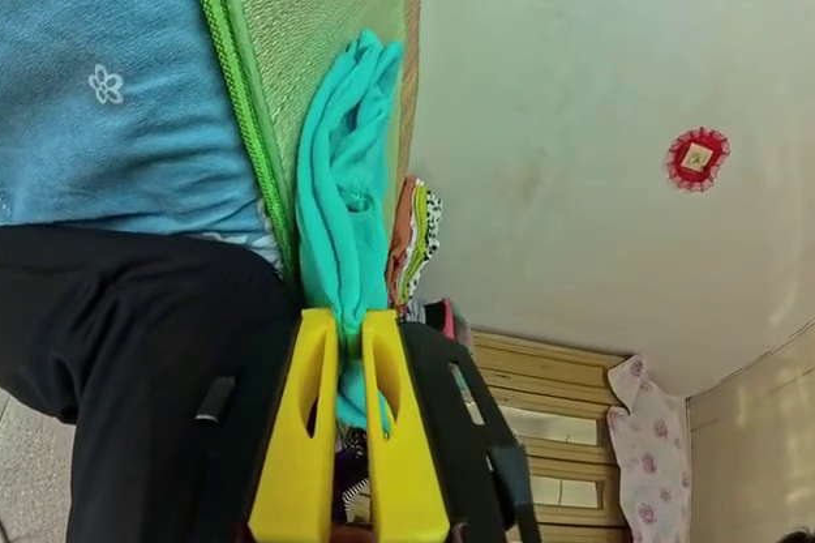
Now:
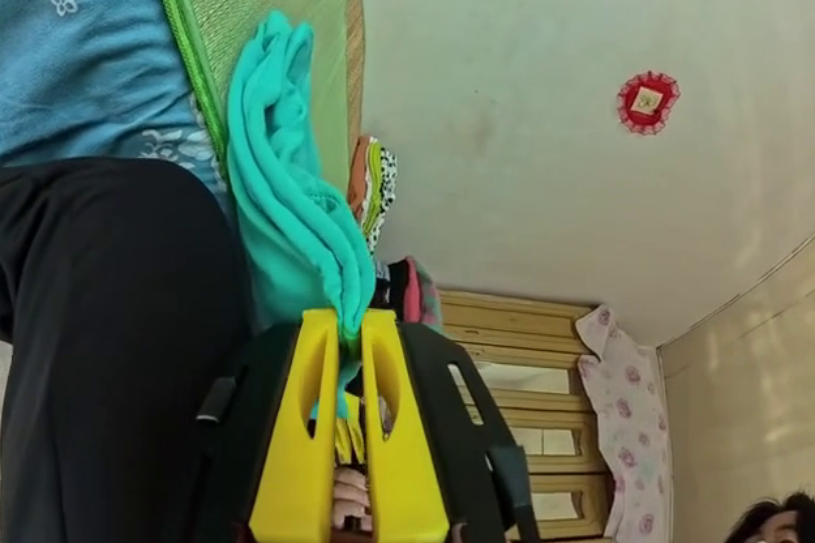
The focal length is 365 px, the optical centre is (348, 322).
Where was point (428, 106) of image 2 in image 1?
[477, 152]
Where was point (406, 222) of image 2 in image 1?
[447, 267]
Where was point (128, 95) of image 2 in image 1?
[186, 199]
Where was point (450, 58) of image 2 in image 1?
[503, 105]
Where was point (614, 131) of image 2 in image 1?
[662, 186]
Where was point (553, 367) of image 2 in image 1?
[581, 417]
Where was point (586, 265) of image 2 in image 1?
[622, 316]
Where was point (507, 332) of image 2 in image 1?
[538, 379]
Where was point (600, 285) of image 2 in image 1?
[635, 335]
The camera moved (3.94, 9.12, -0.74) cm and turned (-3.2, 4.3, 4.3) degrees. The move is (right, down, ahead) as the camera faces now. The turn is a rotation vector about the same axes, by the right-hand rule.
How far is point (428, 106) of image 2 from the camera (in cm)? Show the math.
Same point in image 1: (477, 152)
Lens distortion: too large to triangulate
Depth by eye ≈ 132.1 cm
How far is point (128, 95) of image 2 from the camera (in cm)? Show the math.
Same point in image 1: (186, 199)
Lens distortion: too large to triangulate
Depth by eye ≈ 23.1 cm
